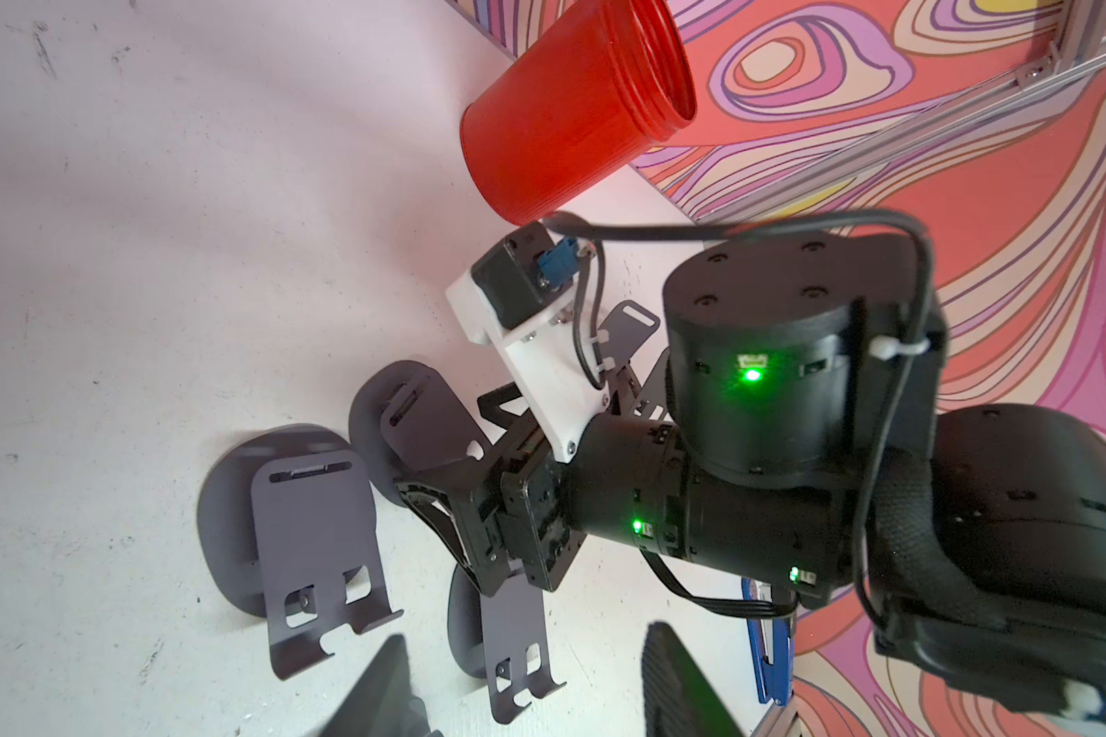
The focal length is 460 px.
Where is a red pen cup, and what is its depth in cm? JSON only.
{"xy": [593, 97], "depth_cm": 30.9}
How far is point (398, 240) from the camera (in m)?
0.31
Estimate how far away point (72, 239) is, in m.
0.19
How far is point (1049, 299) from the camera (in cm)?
56.0
